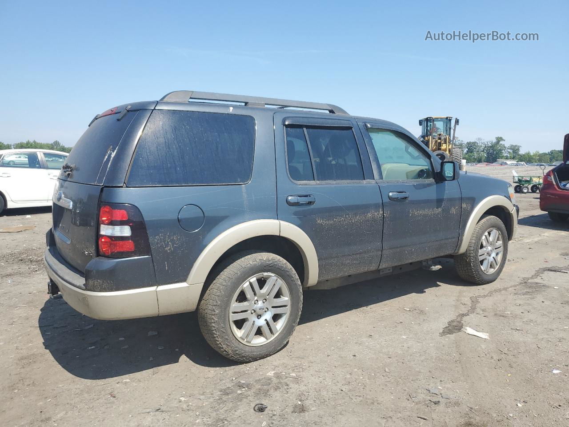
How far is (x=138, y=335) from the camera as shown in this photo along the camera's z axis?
388cm

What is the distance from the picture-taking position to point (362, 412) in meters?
2.71

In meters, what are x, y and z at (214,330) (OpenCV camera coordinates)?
(-0.51, 0.84, 3.10)

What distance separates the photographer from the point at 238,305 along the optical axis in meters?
3.20

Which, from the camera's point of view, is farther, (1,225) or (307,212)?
(1,225)

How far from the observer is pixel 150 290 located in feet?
9.48

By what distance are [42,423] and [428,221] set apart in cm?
367

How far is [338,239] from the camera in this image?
3.76 meters

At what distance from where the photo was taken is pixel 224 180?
3.20 m

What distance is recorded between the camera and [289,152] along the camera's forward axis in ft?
11.8

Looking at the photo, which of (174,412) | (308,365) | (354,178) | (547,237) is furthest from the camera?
(547,237)

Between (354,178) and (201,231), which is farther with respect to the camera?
(354,178)

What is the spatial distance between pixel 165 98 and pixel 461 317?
3413mm

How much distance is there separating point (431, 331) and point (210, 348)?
6.57ft

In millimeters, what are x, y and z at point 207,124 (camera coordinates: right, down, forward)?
(-584, -672, 3256)

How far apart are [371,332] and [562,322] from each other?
187 cm

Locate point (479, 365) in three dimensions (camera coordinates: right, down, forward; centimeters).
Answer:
(149, 116, 329)

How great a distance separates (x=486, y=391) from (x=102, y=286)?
267 cm

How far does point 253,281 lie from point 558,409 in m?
2.17

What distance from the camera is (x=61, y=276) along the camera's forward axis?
3162mm

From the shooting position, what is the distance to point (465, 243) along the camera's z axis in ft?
16.1

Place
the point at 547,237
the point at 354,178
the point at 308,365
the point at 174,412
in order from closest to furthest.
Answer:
the point at 174,412, the point at 308,365, the point at 354,178, the point at 547,237

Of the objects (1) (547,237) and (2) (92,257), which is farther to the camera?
(1) (547,237)
